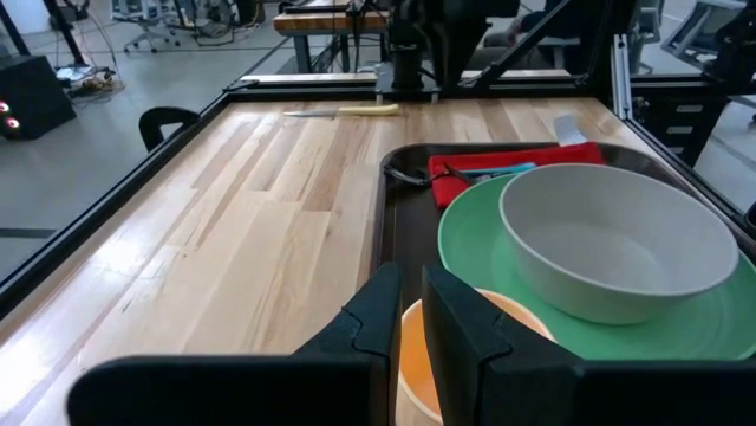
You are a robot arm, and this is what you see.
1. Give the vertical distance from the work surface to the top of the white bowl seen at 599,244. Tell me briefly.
It reaches 7.7cm.
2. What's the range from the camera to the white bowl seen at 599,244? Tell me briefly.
37.8cm from the camera.
